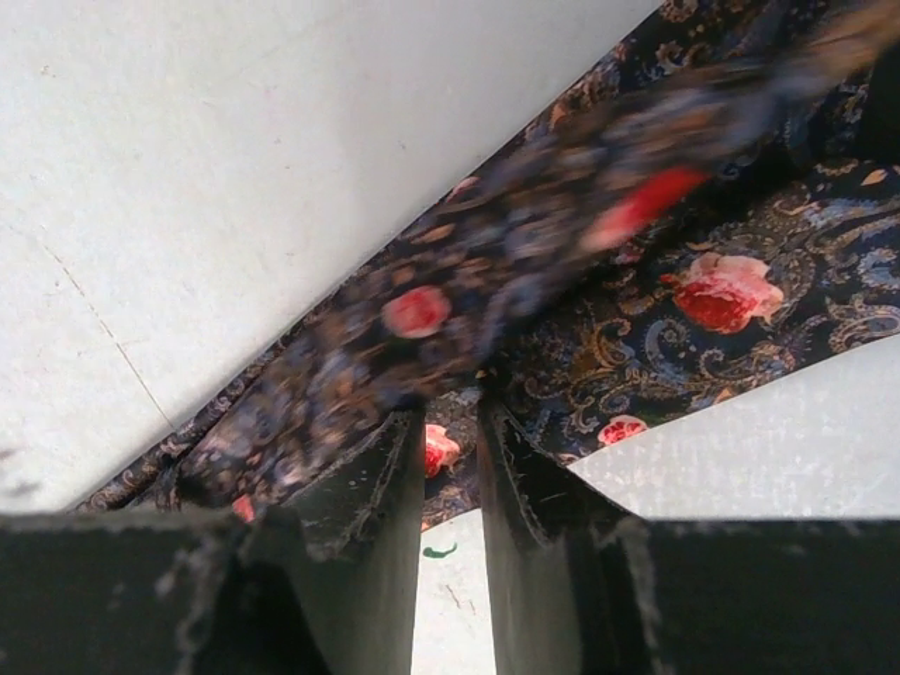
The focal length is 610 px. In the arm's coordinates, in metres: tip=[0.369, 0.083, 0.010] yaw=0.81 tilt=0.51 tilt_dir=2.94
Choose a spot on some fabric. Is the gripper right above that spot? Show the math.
Fabric: at (826, 249)
Where the gripper would land: (449, 411)
Gap right in the image ≈ 0.073 m
Gap up in the image ≈ 0.046 m
Image right, in the arm's axes = (cos(yaw), sin(yaw)) = (cos(0.81), sin(0.81)) = (0.689, 0.724)
Image up, in the arm's axes = (-sin(yaw), cos(yaw)) = (-0.724, 0.689)
Move = gap right × image right + gap up × image up = 0.073 × (0.689, 0.724) + 0.046 × (-0.724, 0.689) = (0.017, 0.085) m
New position = tip + move = (0.369, 0.083) + (0.017, 0.085) = (0.386, 0.168) m
Distance to move = √(0.017² + 0.085²) = 0.087 m
Lined up (within 0.02 m)? 0.087 ≥ 0.02, so no
